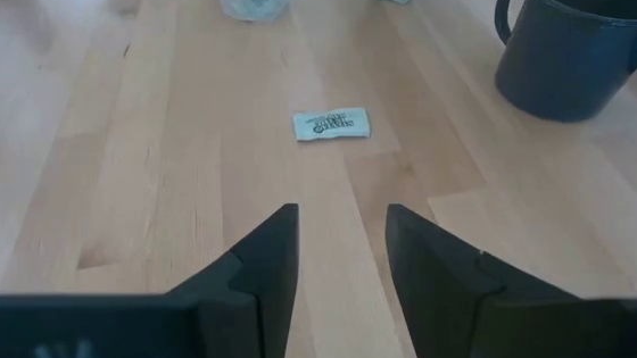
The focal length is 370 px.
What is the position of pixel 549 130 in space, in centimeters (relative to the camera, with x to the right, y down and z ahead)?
(18.4, -3.9, 29.8)

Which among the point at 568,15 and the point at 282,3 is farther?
the point at 282,3

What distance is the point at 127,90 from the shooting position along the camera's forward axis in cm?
34.1

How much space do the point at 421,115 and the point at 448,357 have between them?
26.4cm

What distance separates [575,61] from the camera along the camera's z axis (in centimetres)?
26.3

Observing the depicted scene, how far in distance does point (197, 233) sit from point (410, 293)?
0.187 m

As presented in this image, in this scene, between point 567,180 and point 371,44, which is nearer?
point 567,180

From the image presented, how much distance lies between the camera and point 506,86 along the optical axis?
0.318 metres

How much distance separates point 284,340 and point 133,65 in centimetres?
36.4

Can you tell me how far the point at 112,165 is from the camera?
0.283 metres

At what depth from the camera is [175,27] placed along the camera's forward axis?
40.9cm

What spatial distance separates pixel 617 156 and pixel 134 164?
36.6 centimetres

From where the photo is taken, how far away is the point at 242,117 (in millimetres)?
314

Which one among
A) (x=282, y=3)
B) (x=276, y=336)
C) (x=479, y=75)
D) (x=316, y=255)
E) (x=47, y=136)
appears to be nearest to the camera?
(x=276, y=336)

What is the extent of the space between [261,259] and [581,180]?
0.278m

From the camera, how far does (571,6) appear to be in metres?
0.310

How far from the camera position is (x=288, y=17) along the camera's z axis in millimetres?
415

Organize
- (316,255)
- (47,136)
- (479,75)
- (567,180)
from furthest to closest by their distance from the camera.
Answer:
(479,75) > (47,136) > (567,180) > (316,255)

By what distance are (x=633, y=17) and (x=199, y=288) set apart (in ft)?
1.227

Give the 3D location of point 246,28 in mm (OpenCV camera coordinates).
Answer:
(-80, -166, 402)

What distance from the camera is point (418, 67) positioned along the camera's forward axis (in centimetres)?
35.2

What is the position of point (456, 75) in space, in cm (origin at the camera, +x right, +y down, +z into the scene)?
(12.8, -9.6, 34.3)
